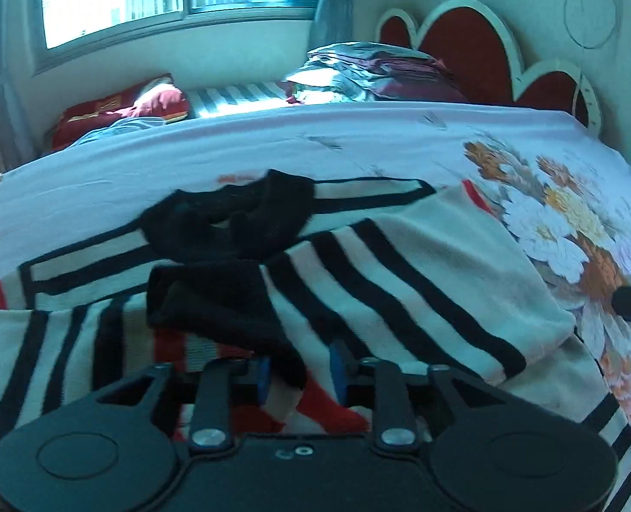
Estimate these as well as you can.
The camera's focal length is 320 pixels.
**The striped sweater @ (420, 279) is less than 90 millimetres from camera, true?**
no

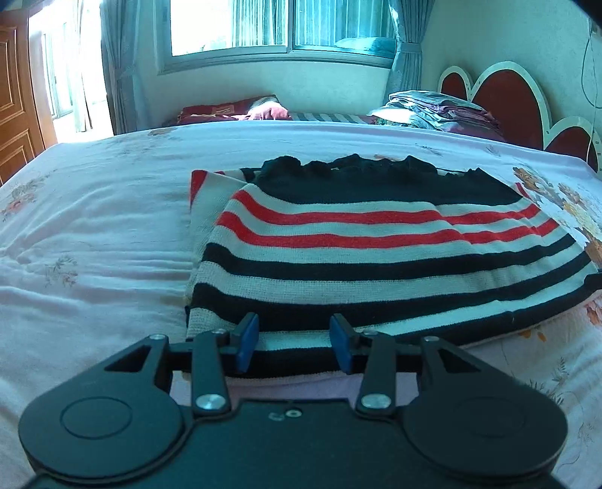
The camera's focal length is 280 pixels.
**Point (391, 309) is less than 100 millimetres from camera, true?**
no

